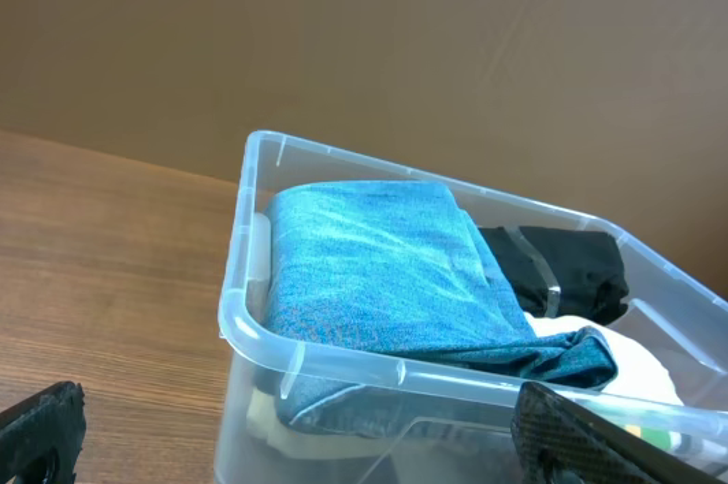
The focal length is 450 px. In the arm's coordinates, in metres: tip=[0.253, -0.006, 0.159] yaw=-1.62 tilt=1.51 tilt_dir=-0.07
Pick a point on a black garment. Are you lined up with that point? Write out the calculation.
Black garment: pixel (579, 253)
Where the gripper would land, going straight down: below the image
Gap right in the image ≈ 0.273 m
Gap up in the image ≈ 0.273 m
Image right, in the arm's axes = (cos(yaw), sin(yaw)) = (cos(-1.62), sin(-1.62)) = (-0.049, -0.999)
Image up, in the arm's axes = (-sin(yaw), cos(yaw)) = (0.999, -0.049)
Move = gap right · image right + gap up · image up = 0.273 · (-0.049, -0.999) + 0.273 · (0.999, -0.049) = (0.259, -0.286) m
Goal = tip + move = (0.253, -0.006) + (0.259, -0.286) = (0.512, -0.292) m
Distance to move = √(0.259² + (-0.286)²) = 0.386 m
Lined up (within 0.02 m)? 0.386 ≥ 0.02, so no
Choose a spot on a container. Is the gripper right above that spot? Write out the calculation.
Container: pixel (448, 453)
Where the gripper would land, going straight down: below the image
Gap right in the image ≈ 0.106 m
Gap up in the image ≈ 0.076 m
Image right, in the arm's axes = (cos(yaw), sin(yaw)) = (cos(-1.62), sin(-1.62)) = (-0.049, -0.999)
Image up, in the arm's axes = (-sin(yaw), cos(yaw)) = (0.999, -0.049)
Move = gap right · image right + gap up · image up = 0.106 · (-0.049, -0.999) + 0.076 · (0.999, -0.049) = (0.071, -0.110) m
Goal = tip + move = (0.253, -0.006) + (0.071, -0.110) = (0.324, -0.116) m
Distance to move = √(0.071² + (-0.110)²) = 0.131 m
Lined up (within 0.02 m)? 0.131 ≥ 0.02, so no
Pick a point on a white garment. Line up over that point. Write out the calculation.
White garment: pixel (643, 382)
Where the gripper would land, going straight down: below the image
Gap right in the image ≈ 0.278 m
Gap up in the image ≈ 0.156 m
Image right, in the arm's axes = (cos(yaw), sin(yaw)) = (cos(-1.62), sin(-1.62)) = (-0.049, -0.999)
Image up, in the arm's axes = (-sin(yaw), cos(yaw)) = (0.999, -0.049)
Move = gap right · image right + gap up · image up = 0.278 · (-0.049, -0.999) + 0.156 · (0.999, -0.049) = (0.142, -0.285) m
Goal = tip + move = (0.253, -0.006) + (0.142, -0.285) = (0.395, -0.291) m
Distance to move = √(0.142² + (-0.285)²) = 0.318 m
Lined up already (within 0.02 m)? 0.318 ≥ 0.02, so no
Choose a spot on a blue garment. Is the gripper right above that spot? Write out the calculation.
Blue garment: pixel (390, 286)
Where the gripper would land, going straight down: below the image
Gap right in the image ≈ 0.070 m
Gap up in the image ≈ 0.148 m
Image right, in the arm's axes = (cos(yaw), sin(yaw)) = (cos(-1.62), sin(-1.62)) = (-0.049, -0.999)
Image up, in the arm's axes = (-sin(yaw), cos(yaw)) = (0.999, -0.049)
Move = gap right · image right + gap up · image up = 0.070 · (-0.049, -0.999) + 0.148 · (0.999, -0.049) = (0.144, -0.077) m
Goal = tip + move = (0.253, -0.006) + (0.144, -0.077) = (0.397, -0.083) m
Distance to move = √(0.144² + (-0.077)²) = 0.163 m
Lined up (within 0.02 m)? 0.163 ≥ 0.02, so no
